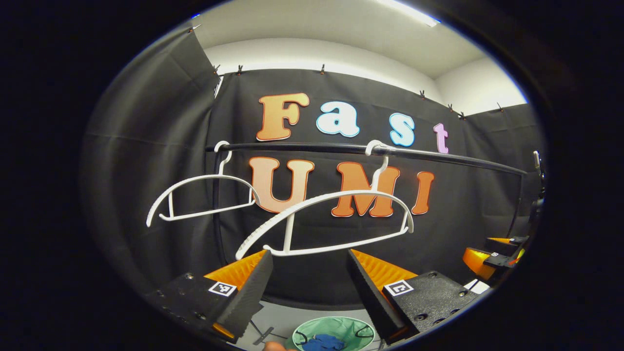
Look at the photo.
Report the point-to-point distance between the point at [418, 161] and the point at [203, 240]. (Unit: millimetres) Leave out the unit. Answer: 1225
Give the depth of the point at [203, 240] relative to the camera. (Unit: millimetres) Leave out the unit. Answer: 659
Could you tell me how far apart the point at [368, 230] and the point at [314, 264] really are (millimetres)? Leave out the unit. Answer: 341
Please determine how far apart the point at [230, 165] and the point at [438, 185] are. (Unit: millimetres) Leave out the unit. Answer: 1033
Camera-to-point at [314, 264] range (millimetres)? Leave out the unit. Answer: 693
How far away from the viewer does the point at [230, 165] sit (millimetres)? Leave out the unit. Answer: 658
